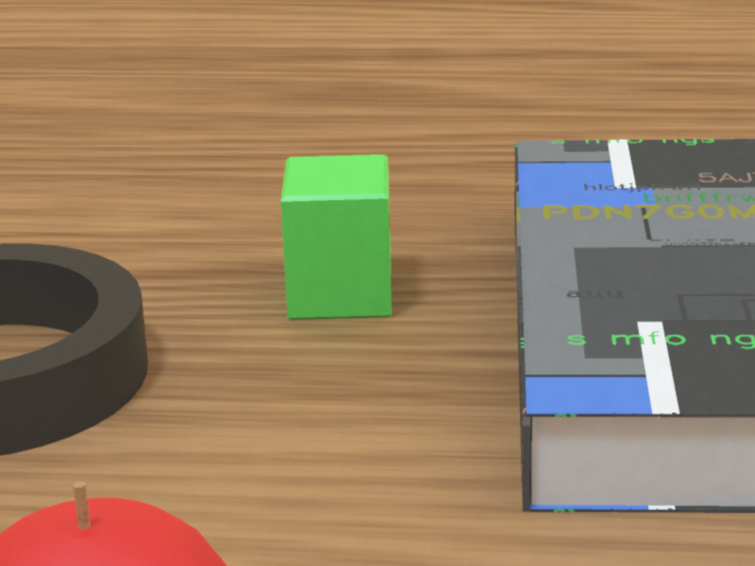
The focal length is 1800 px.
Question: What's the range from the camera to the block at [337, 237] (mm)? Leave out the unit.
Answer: 583

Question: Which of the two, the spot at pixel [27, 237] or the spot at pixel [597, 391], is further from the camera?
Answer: spot at pixel [27, 237]

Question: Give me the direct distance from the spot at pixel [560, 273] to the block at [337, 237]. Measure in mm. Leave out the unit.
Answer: 77

